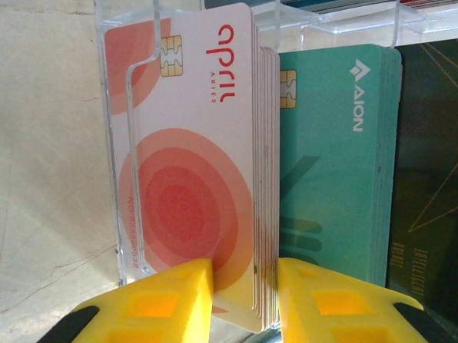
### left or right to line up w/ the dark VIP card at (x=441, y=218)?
right

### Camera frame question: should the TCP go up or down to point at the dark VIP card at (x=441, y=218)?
up

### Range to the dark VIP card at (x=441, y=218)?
9 centimetres

